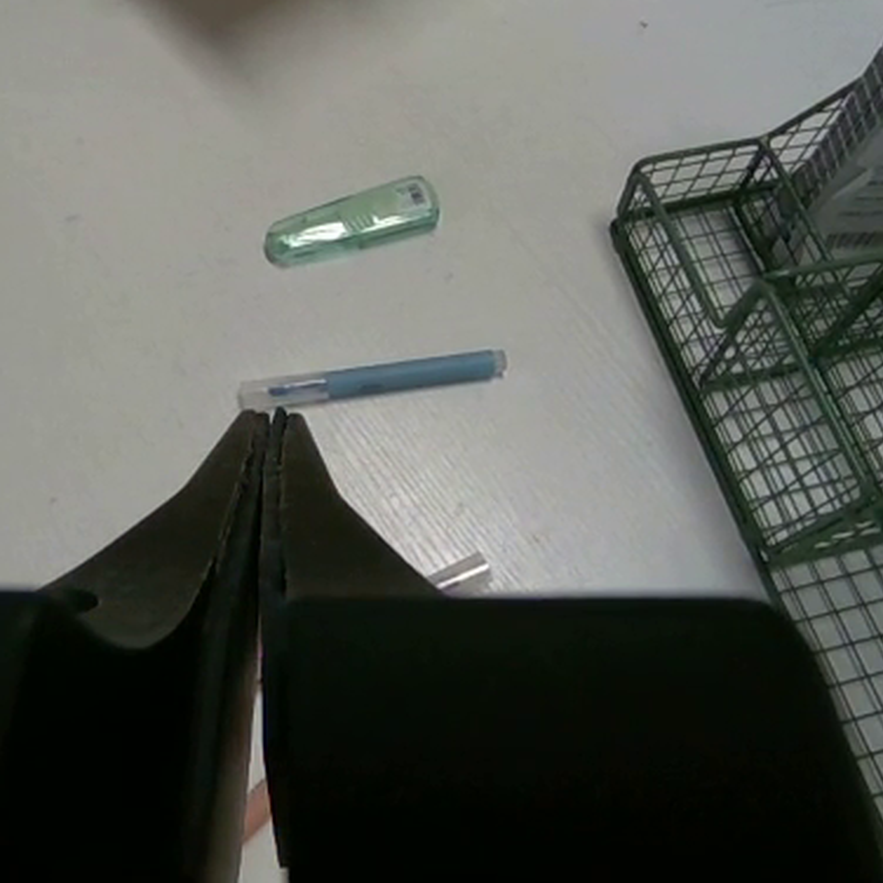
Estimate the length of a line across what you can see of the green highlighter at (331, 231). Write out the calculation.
Actual span ≈ 8.6 cm
Opposite edges: (265, 253), (435, 198)
Apparent span = √((435 - 265)² + (253 - 198)²) = 179 px
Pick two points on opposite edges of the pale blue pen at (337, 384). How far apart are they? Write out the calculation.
Actual span ≈ 12.0 cm
Opposite edges: (239, 398), (505, 362)
Apparent span = √((505 - 239)² + (398 - 362)²) = 268 px
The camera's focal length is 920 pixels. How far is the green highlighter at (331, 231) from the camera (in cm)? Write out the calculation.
Distance from the camera = focal length · actual span / apparent span = 920 · 8.6 / 179 = 44.2 cm
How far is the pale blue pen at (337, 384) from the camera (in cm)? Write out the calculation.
Distance from the camera = focal length · actual span / apparent span = 920 · 12.0 / 268 = 41.2 cm
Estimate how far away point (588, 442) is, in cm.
40.0
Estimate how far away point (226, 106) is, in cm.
49.1
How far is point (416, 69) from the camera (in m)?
0.501
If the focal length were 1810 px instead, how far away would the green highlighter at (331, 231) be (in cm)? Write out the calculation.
Distance from the camera = focal length · actual span / apparent span = 1810 · 8.6 / 179 = 87.0 cm
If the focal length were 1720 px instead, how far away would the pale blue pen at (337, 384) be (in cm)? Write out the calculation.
Distance from the camera = focal length · actual span / apparent span = 1720 · 12.0 / 268 = 77.0 cm
